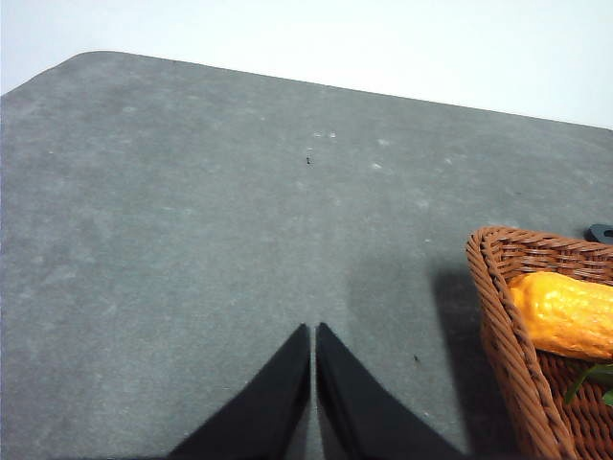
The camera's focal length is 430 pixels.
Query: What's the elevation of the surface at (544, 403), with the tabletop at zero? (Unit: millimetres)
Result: 66
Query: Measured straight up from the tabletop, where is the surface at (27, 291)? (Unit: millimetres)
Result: 0
